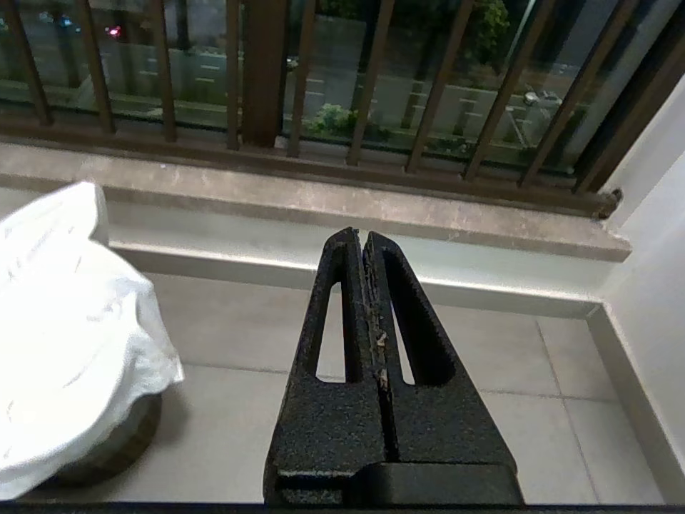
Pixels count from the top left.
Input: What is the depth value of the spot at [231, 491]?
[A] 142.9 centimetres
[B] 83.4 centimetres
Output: B
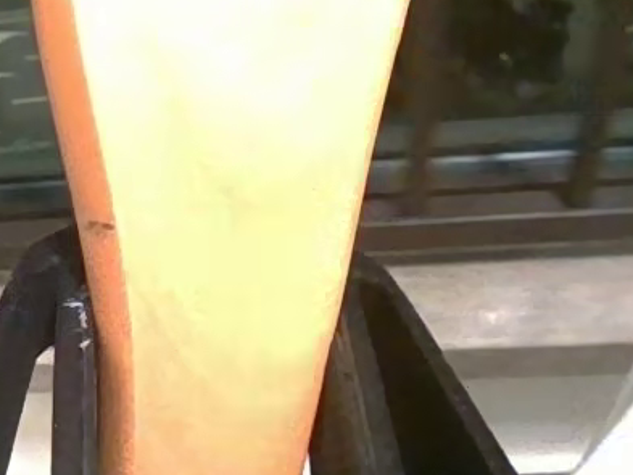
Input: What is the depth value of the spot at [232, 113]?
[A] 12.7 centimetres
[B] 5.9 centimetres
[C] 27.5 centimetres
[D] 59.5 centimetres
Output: A
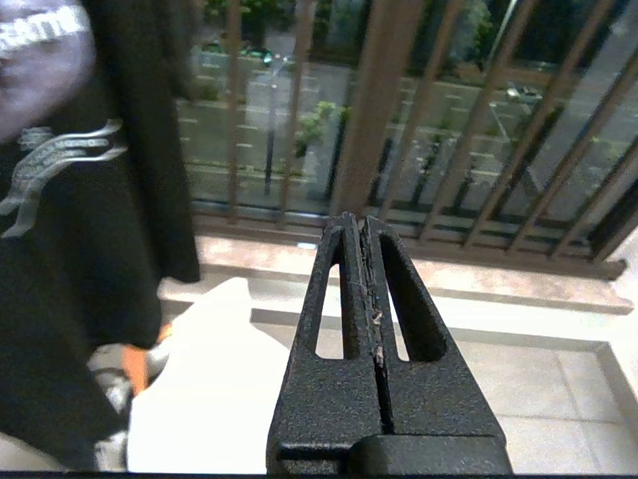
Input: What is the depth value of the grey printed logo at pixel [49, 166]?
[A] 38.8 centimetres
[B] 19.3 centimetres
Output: A
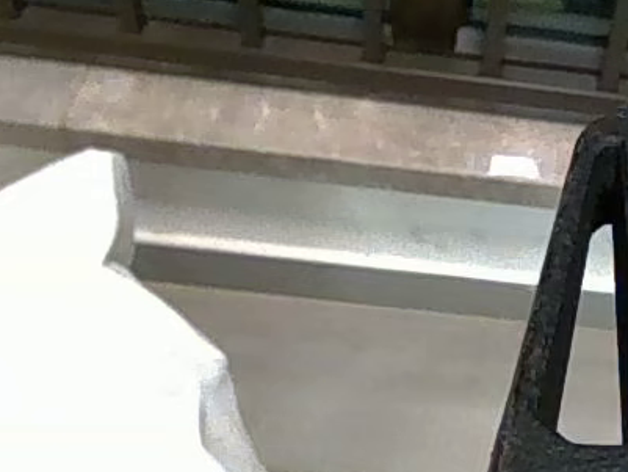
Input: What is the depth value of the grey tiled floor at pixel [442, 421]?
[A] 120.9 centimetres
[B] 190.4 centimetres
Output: A
